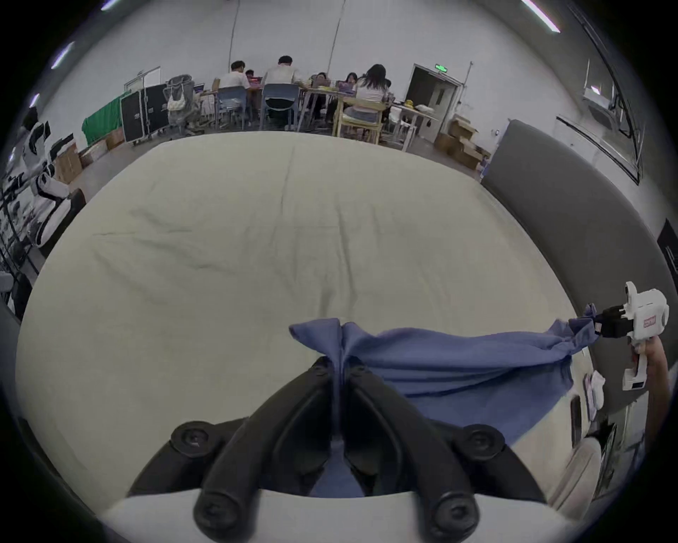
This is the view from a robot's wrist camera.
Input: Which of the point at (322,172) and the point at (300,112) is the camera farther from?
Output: the point at (300,112)
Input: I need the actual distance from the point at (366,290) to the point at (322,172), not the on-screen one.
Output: 41cm
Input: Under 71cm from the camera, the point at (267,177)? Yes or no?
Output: yes
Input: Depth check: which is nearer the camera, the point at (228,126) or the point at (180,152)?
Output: the point at (180,152)
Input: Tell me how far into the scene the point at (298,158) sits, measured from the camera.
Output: 61cm
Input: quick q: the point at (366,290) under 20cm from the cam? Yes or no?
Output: no
